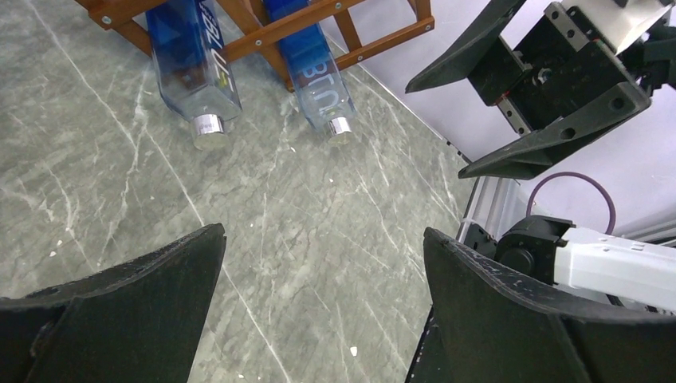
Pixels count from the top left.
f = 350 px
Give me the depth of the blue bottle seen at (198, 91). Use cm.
32.6 cm
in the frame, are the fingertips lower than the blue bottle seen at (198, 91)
yes
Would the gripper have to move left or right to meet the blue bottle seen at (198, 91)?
left
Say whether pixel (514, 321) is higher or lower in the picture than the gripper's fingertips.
lower
